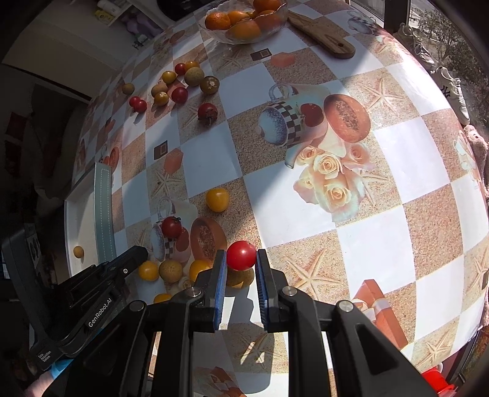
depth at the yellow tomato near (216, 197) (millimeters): 157
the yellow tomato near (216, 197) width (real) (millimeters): 20
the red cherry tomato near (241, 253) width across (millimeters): 18
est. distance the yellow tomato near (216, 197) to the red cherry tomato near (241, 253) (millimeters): 63
